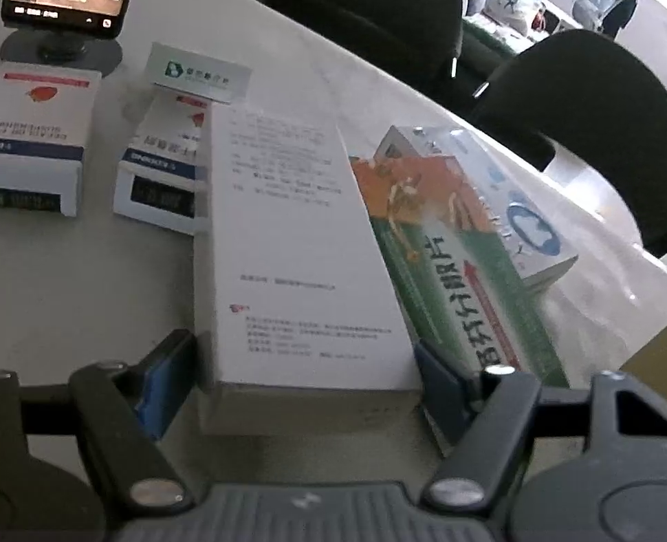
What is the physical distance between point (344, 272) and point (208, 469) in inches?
3.22

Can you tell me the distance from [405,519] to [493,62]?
103.4 cm

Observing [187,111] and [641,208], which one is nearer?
[187,111]

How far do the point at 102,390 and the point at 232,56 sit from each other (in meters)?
0.306

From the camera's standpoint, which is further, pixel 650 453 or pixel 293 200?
pixel 293 200

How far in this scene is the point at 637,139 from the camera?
2.585 ft

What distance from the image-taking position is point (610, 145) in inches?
32.01

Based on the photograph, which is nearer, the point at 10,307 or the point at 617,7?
the point at 10,307

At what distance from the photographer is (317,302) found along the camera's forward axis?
0.132 metres

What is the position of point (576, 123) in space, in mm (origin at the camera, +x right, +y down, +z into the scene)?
(445, -258, 829)

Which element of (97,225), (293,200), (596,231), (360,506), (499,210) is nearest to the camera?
(360,506)

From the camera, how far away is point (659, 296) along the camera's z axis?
1.180 ft

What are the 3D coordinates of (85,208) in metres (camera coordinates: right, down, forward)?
(-0.108, -0.026, 0.205)

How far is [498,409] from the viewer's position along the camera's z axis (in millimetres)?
86

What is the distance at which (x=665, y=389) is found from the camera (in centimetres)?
21.4

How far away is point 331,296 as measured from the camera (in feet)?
0.444

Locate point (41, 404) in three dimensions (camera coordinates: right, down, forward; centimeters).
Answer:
(-5.3, 2.6, 8.2)

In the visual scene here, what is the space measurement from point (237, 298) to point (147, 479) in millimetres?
64

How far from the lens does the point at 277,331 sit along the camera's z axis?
12.3 cm

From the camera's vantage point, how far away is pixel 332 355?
124 millimetres

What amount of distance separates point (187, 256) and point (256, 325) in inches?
4.07

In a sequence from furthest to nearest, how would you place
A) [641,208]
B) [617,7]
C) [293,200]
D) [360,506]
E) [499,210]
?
[617,7] → [641,208] → [499,210] → [293,200] → [360,506]

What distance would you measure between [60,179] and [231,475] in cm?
13.1
